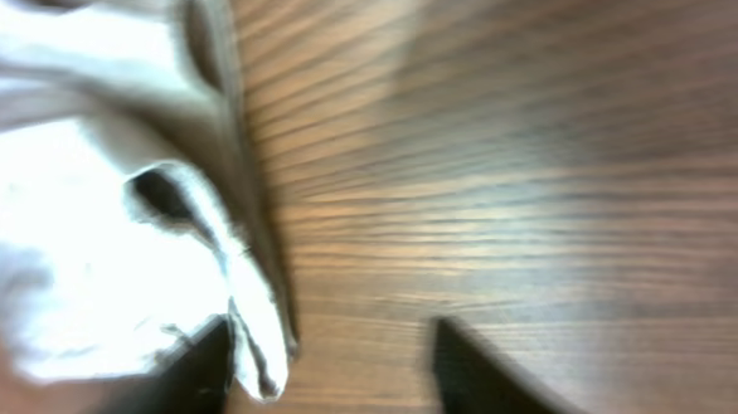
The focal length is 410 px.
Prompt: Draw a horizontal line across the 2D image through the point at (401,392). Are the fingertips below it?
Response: no

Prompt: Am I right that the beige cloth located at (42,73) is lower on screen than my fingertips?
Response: no

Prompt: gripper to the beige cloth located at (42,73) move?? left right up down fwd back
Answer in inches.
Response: 6.1 to the left, then 1.4 up, then 5.8 forward

